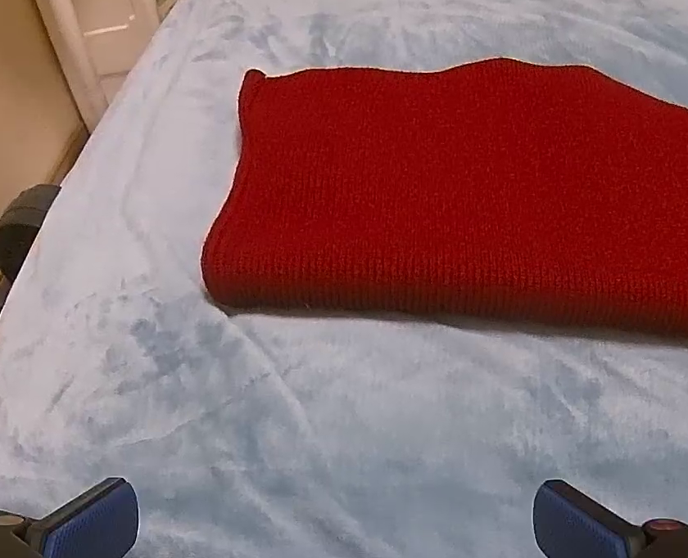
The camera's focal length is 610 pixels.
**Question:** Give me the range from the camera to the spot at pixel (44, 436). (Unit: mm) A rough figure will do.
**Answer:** 359

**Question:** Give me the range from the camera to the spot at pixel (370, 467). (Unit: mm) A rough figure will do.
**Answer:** 341

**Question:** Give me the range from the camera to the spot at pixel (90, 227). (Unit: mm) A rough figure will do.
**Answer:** 501

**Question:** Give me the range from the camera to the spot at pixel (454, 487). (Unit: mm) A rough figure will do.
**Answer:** 331

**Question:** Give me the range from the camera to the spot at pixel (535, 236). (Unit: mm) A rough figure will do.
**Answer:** 427

